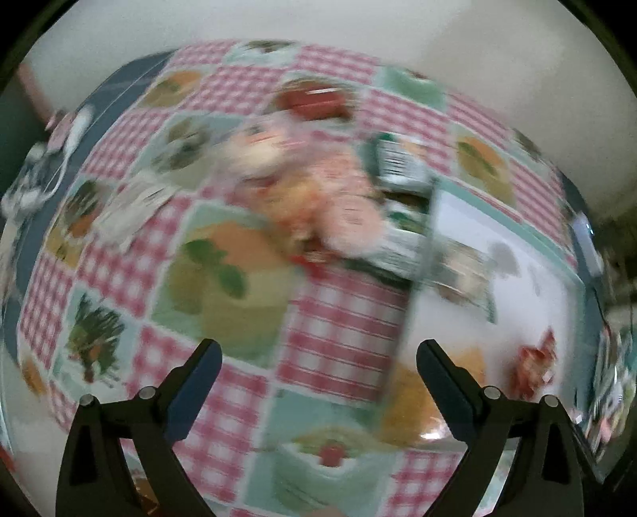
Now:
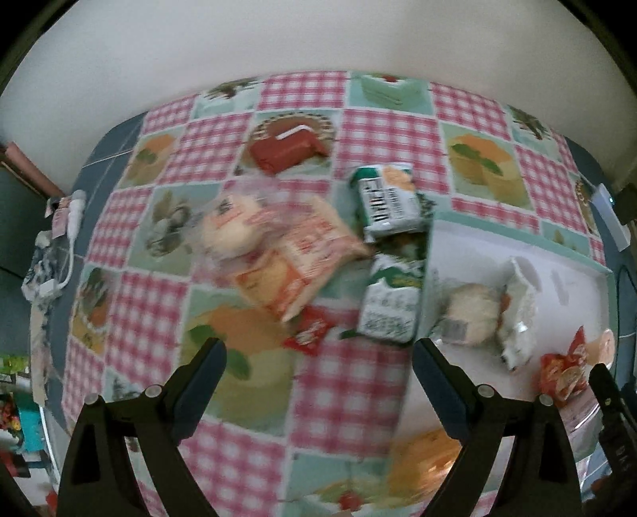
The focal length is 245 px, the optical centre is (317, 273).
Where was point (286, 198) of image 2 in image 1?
[308, 141]
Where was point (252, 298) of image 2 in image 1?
[267, 213]
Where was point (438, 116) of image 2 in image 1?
[450, 116]
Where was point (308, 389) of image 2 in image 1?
[303, 316]
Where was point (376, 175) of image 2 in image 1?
[397, 141]
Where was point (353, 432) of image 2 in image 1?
[344, 370]
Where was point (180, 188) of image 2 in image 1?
[202, 116]
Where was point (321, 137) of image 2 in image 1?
[347, 104]
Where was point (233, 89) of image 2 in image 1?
[270, 47]
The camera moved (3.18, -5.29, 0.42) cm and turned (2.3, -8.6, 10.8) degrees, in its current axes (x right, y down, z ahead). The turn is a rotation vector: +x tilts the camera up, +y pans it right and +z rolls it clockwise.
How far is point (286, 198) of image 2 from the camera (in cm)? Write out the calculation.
Match in image 1: (308, 141)
Lens distortion: too large to triangulate
Depth: about 23.6 cm
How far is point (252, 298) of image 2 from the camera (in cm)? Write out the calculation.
Match in image 1: (267, 213)
Lens distortion: small
Corrected for the turn = (267, 213) rotated by (-2.3, 8.6, -10.8) degrees = (295, 231)
Disparity in y = 231 - 298 = -67 px
Pixels from centre = 231 - 273 = -42 px
Depth = (focal length * move down - pixels from centre * move ahead) / disparity = (245 * (-5.29) - (-42) * 0.42) / (-67) = (-1296.05 - (-17.64)) / (-67) = -1278.41 / (-67) = 19.1 cm
